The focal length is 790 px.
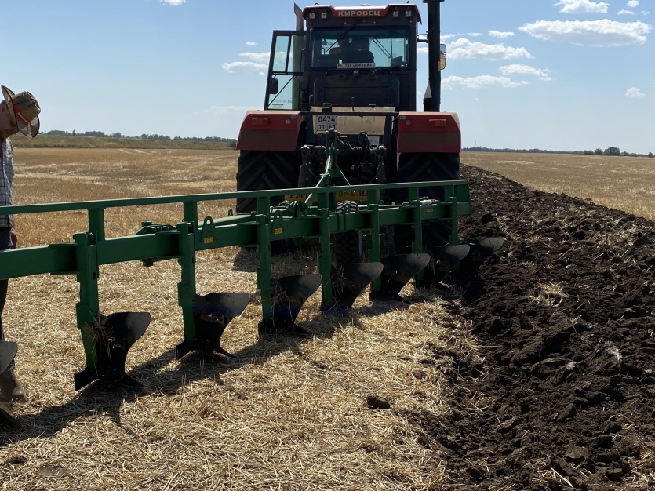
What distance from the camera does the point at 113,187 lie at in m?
20.3

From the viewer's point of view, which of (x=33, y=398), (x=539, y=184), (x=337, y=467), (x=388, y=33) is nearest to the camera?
(x=337, y=467)

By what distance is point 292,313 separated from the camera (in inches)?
214

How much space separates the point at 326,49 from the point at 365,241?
2.56 m

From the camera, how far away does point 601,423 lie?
12.2 ft

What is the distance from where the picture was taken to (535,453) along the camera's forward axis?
344 centimetres

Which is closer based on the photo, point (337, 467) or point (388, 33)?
point (337, 467)

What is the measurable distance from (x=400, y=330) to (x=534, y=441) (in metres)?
2.02

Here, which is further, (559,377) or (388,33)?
(388,33)

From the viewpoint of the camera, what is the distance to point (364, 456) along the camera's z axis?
3386mm

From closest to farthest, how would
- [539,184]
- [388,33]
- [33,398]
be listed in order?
[33,398]
[388,33]
[539,184]

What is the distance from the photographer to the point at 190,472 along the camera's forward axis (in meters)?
3.14

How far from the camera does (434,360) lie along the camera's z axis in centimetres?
487

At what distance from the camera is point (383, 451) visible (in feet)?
11.3

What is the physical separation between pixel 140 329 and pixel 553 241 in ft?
17.5

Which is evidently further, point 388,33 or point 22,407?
point 388,33

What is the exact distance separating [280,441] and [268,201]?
7.39ft

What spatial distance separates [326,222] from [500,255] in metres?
2.78

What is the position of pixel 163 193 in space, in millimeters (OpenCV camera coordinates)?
(-3956, -1259, 18759)

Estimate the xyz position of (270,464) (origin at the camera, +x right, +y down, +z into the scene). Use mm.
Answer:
(-236, 895, 3247)

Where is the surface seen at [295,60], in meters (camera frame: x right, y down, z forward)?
(-0.37, -2.13, 8.95)

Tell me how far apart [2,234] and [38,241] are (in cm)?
522

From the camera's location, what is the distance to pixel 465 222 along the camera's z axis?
10083mm
